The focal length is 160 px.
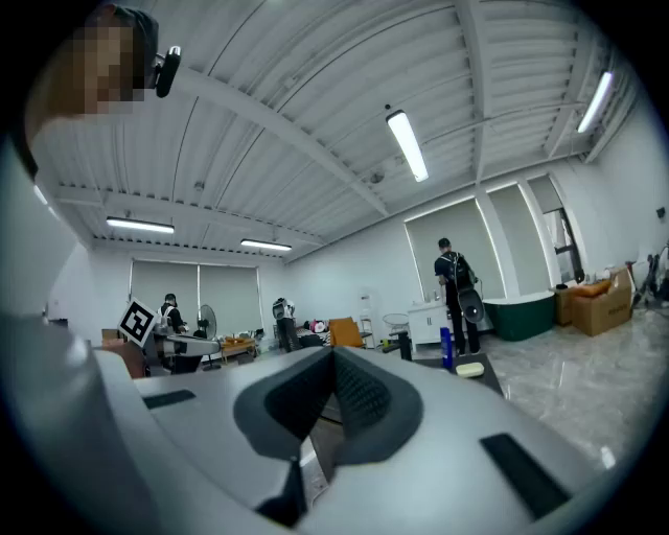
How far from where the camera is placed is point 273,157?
1655mm

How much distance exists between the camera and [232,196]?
2.125 meters

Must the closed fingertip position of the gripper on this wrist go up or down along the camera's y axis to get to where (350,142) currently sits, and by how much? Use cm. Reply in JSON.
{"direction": "up", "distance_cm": 160.3}

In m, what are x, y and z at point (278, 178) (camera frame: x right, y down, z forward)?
(-0.830, -1.299, 2.018)

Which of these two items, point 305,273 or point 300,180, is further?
point 305,273

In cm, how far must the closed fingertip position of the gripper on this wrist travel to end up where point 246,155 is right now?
226.3

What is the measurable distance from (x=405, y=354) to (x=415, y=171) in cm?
217.0

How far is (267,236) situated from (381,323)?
3.551 meters

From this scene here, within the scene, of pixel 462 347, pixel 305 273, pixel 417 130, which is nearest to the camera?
pixel 417 130

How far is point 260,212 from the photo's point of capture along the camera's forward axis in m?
2.723

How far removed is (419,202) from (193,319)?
5.950 meters

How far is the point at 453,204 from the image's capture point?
273.1 centimetres

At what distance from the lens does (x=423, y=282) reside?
3030 mm

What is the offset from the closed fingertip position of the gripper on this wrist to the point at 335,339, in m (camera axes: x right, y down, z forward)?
(-0.011, 1.020, 2.152)

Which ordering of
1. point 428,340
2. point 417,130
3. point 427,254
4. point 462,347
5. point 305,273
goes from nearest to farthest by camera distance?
point 417,130 < point 462,347 < point 428,340 < point 427,254 < point 305,273

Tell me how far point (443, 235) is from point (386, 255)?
1.317 m

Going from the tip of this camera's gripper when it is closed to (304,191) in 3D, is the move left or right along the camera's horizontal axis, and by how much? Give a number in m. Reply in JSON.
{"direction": "left", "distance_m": 0.514}

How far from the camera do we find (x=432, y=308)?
235.8 cm

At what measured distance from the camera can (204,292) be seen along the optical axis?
11.455ft

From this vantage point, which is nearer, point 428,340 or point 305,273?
point 428,340

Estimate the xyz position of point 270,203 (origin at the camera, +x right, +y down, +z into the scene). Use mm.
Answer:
(-1155, -1138, 2527)

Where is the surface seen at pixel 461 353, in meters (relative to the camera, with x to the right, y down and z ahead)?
(1.815, 1.243, 1.760)

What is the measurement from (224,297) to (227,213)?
261.3cm

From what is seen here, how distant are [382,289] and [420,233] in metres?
1.521

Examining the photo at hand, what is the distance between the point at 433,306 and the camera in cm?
235.1

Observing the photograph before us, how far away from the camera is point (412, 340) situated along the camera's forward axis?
2.512m

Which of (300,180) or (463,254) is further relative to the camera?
(463,254)
